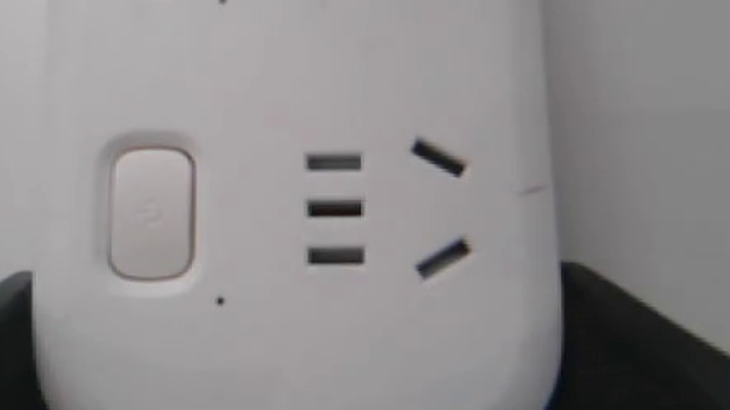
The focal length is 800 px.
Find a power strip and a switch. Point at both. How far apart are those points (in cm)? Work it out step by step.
Power strip: at (296, 266), depth ≈ 10.6 cm
Switch: at (153, 179), depth ≈ 11.0 cm
Offset in the image plane ≈ 2.2 cm
Depth offset = 11.0 - 10.6 = 0.4 cm
Straight-line distance = √(offset in the image plane² + depth offset²) = √(2.2² + 0.4²) = 2.2 cm
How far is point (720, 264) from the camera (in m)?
0.14
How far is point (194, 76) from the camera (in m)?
0.11
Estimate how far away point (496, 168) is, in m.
0.11
